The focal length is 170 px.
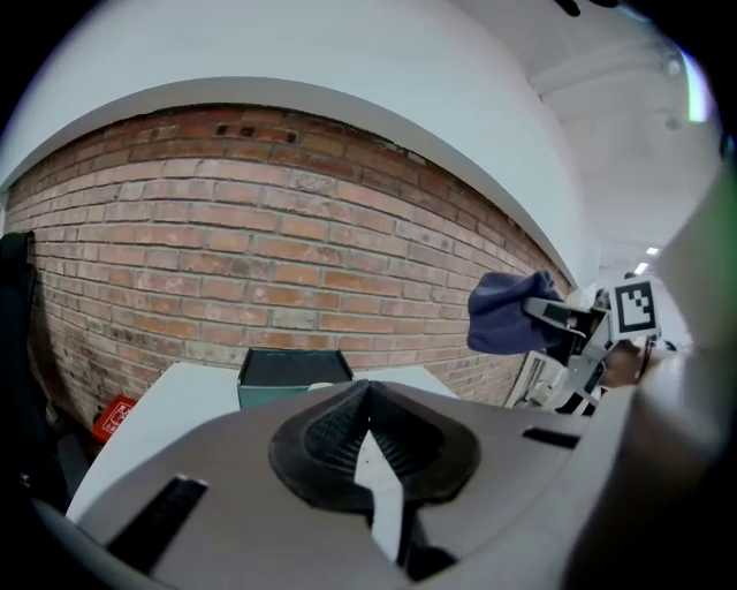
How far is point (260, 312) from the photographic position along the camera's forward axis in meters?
0.399

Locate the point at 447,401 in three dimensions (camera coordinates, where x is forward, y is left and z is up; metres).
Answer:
(0.077, -0.041, -0.055)

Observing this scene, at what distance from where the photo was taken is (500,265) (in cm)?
71.3

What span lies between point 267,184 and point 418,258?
47.1 centimetres

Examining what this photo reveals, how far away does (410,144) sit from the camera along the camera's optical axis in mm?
384

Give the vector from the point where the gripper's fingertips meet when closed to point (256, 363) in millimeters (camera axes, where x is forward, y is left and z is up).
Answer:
(239, 269, -106)

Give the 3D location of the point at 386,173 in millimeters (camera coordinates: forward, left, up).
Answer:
(443, -52, 353)

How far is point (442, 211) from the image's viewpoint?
53.5cm

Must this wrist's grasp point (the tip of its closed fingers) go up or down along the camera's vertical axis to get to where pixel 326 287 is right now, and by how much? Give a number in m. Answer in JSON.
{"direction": "up", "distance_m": 0.073}

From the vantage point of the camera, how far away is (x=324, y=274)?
1.446 feet

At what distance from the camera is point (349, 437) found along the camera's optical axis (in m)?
0.081

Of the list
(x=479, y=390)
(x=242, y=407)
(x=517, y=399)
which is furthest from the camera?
(x=517, y=399)

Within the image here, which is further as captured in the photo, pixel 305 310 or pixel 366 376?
pixel 366 376

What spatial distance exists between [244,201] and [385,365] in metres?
0.630

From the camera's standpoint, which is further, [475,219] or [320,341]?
[475,219]

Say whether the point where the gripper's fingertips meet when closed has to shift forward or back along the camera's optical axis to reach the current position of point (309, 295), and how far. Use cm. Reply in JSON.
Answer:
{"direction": "forward", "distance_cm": 32.7}

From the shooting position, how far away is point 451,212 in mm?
549

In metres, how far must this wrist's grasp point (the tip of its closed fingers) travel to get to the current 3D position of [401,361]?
0.523

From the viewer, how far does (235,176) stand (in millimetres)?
313

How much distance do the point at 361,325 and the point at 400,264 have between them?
0.217 metres

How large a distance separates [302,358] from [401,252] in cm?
40.7

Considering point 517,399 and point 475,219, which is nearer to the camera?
point 475,219

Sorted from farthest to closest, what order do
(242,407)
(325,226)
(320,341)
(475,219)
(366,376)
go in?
(475,219)
(366,376)
(320,341)
(325,226)
(242,407)

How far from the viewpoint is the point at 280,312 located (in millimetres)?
417

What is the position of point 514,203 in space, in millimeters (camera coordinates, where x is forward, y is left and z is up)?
(503, -556, 350)

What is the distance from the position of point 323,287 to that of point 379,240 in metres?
0.204

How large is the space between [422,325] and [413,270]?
7.82 inches
